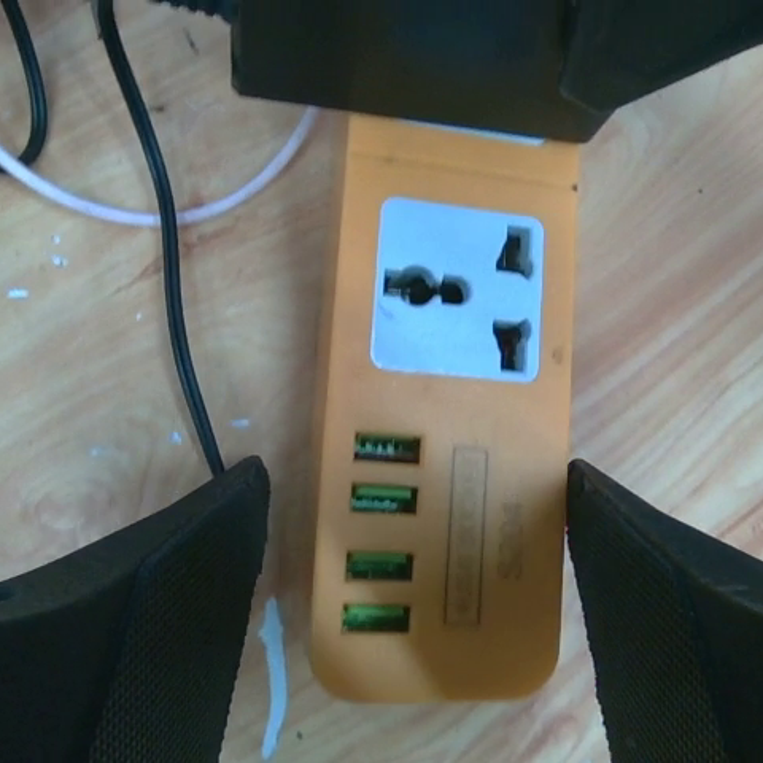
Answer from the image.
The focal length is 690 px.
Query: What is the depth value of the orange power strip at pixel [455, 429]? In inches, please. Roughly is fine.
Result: I'd say 5 inches.
